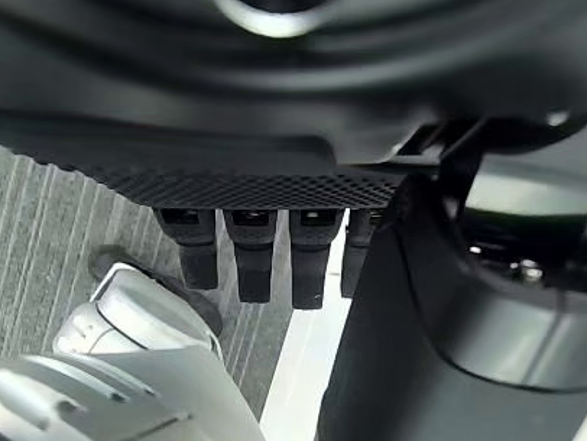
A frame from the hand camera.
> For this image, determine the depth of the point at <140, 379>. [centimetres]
9.7 cm
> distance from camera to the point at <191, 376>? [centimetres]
11.8 cm
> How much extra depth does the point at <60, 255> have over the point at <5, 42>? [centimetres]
54.3 cm
